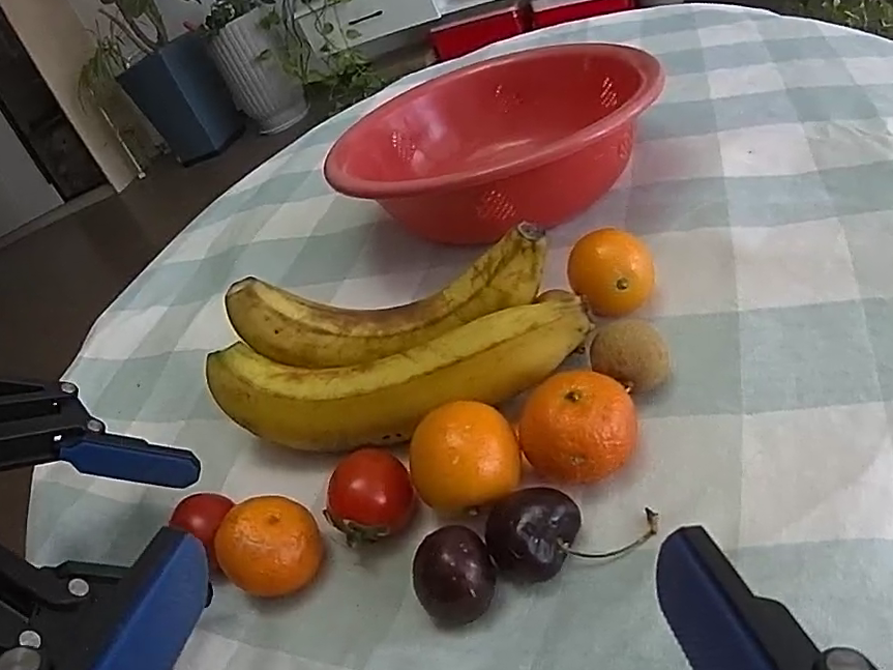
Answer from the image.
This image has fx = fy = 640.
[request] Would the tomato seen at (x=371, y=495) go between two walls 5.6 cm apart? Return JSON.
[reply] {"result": true}
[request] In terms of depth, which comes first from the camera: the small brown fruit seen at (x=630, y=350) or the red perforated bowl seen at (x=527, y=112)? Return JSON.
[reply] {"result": "small brown fruit"}
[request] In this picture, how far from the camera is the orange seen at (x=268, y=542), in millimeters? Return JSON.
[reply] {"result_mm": 207}
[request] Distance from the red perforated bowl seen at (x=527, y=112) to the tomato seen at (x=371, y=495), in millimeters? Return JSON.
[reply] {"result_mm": 296}
